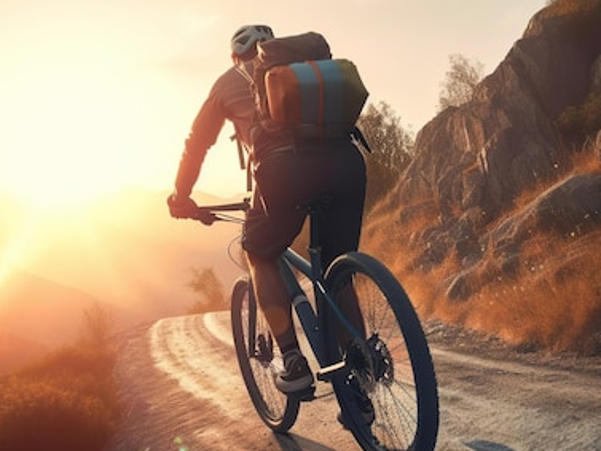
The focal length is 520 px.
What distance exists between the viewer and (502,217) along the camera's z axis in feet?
44.9

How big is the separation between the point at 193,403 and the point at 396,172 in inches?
870

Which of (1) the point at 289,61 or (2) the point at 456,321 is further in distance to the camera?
(2) the point at 456,321

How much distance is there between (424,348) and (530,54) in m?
16.7

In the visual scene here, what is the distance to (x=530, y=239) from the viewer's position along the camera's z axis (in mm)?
10062

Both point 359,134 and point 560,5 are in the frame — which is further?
point 560,5

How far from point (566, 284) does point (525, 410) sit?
13.3 feet

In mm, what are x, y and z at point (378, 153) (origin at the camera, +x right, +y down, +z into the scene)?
(4177, -3850, 27861)

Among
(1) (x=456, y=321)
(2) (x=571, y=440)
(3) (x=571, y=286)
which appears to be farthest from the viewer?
(1) (x=456, y=321)

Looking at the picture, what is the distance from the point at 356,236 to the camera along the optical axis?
369cm

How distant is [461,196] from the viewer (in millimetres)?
16326

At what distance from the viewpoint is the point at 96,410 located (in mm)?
6237

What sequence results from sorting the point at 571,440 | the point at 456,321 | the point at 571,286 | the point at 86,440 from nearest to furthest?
the point at 571,440 < the point at 86,440 < the point at 571,286 < the point at 456,321

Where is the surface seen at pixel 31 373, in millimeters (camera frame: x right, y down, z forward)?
(-5630, 3093, 10888)

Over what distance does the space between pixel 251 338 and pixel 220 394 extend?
7.13 ft

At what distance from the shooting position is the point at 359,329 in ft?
10.9

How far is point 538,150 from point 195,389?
39.1 feet

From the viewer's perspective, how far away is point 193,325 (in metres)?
17.6

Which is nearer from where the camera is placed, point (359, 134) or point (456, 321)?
point (359, 134)

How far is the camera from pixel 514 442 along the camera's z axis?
3.17 m

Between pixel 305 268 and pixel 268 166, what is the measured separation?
856 millimetres

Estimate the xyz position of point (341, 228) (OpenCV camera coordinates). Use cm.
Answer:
(29, 2, 360)

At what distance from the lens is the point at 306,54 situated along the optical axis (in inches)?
133
